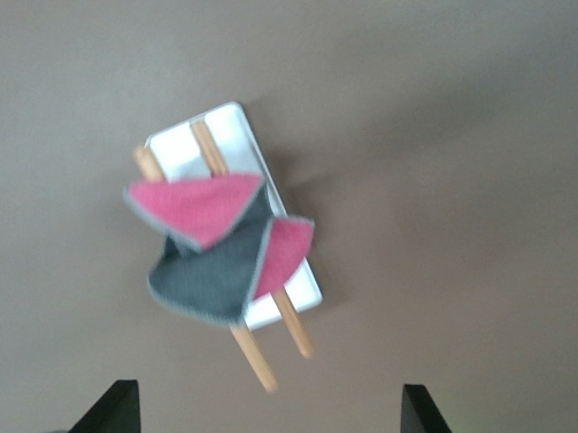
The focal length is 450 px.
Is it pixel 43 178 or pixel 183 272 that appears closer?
pixel 183 272

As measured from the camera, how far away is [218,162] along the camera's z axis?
14.23 inches

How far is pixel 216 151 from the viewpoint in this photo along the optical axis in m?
0.359

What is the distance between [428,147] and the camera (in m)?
0.471

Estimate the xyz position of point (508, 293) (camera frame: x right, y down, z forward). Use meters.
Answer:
(0.265, 0.093, 0.524)

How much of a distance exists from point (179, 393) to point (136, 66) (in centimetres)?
38.7

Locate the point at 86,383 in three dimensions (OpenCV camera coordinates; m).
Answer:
(-0.252, 0.208, 0.546)

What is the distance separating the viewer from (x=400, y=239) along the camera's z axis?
19.70 inches

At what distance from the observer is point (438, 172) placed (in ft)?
1.571

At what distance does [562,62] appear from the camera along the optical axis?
44.8 centimetres

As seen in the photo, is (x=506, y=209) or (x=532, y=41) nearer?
(x=532, y=41)

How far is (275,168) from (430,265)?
21.2 centimetres

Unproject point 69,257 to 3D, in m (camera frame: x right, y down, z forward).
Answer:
(-0.244, 0.046, 0.497)

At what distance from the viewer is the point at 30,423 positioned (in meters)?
0.563

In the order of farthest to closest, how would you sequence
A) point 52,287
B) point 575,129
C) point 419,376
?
point 419,376 → point 52,287 → point 575,129

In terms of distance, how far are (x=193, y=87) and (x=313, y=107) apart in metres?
0.120

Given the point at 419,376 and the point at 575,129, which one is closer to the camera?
the point at 575,129

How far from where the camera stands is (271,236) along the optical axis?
0.390 metres

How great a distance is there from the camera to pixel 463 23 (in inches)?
17.16

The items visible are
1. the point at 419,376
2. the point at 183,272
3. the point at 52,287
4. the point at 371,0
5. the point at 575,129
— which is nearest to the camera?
the point at 183,272

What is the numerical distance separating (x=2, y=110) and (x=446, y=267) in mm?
498

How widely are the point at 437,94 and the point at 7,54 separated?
41.9 centimetres

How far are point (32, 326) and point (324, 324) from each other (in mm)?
345
